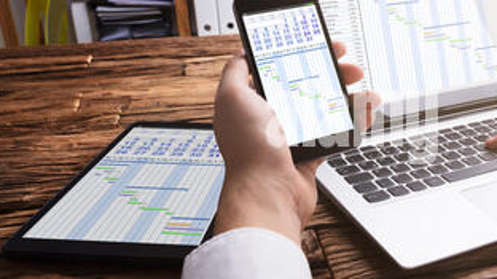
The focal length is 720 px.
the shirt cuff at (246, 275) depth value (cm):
50
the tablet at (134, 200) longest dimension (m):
0.21
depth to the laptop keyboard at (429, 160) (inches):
27
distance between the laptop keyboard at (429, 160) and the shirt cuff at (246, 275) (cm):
26
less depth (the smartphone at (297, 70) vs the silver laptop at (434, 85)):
smartphone
